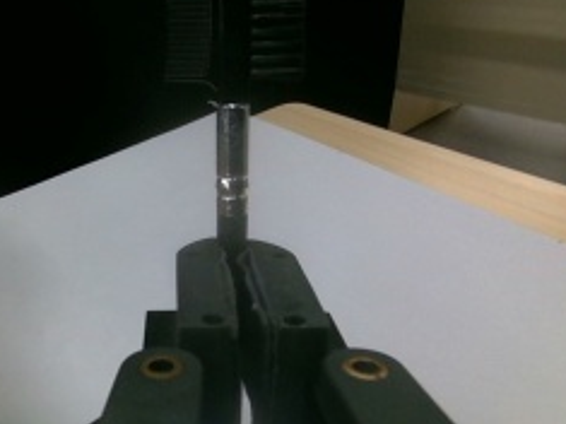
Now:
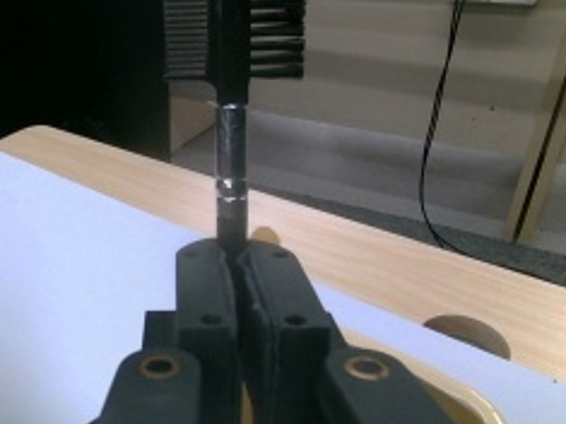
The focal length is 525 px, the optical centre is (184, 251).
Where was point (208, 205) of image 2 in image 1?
[505, 193]
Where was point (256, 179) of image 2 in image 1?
hidden
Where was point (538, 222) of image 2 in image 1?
out of view
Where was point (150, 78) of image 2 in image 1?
[376, 66]
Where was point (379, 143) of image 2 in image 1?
out of view
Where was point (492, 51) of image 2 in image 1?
out of view
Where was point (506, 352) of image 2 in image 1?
out of view
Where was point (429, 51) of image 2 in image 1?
out of view
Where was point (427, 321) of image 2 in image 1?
out of view
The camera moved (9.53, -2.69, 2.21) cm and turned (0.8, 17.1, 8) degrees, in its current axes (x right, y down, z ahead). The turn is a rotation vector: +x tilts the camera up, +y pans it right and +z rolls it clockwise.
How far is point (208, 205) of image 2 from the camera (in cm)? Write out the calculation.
In image 1: (505, 193)
Lens distortion: small
Without the rotation = (505, 193) rotated by (-0.8, -17.1, -8) degrees = (309, 178)
Parallax in x = 309 - 208 = 101 px
Pixels from centre = 309 - 184 = 125 px
Depth = (focal length * move right - pixels from centre * move ahead) / parallax = (525 * 9.53 - 125 * 2.21) / 101 = (5003.25 - 276.25) / 101 = 4727 / 101 = 46.8 cm
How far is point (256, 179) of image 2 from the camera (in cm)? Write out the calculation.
In image 1: hidden, so can't triangulate
Estimated depth ~ 179.2 cm
